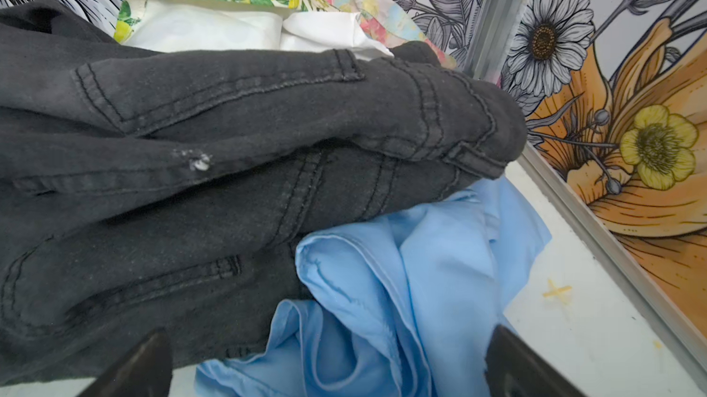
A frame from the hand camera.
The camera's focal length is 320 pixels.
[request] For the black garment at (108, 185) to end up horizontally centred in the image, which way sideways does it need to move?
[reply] right
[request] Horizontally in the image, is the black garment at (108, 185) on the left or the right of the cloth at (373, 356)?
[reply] left
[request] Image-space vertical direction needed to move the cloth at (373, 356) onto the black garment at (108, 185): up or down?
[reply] up
